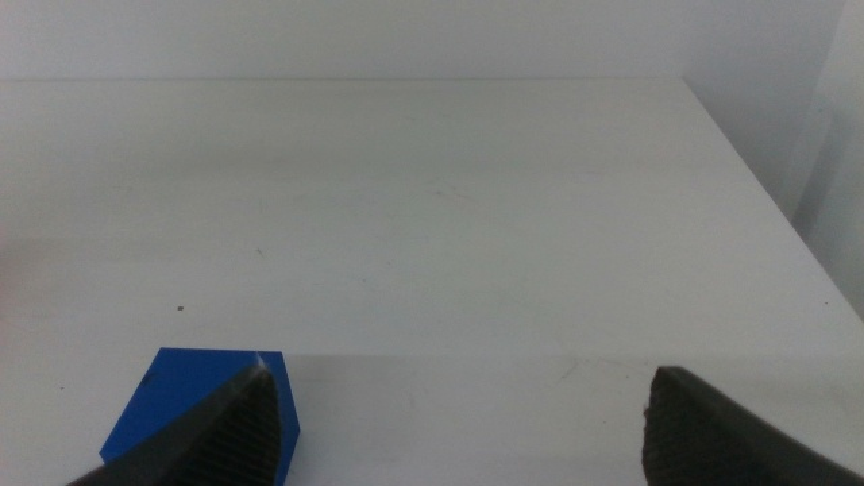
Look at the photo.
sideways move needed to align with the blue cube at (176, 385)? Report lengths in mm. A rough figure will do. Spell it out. one hundred eight millimetres to the left
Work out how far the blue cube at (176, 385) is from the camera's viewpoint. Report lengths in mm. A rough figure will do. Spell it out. two hundred forty-two millimetres
